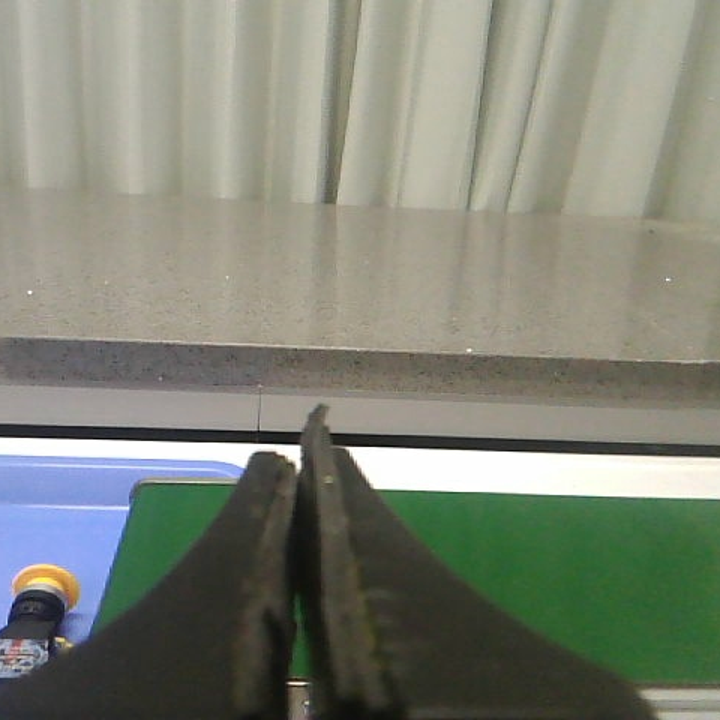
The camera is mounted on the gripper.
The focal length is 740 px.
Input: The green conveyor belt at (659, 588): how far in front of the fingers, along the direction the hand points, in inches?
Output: About 8.9 in along the axis.
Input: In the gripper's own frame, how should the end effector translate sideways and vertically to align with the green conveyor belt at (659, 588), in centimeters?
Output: Go 19.7 cm right and 19.8 cm down.
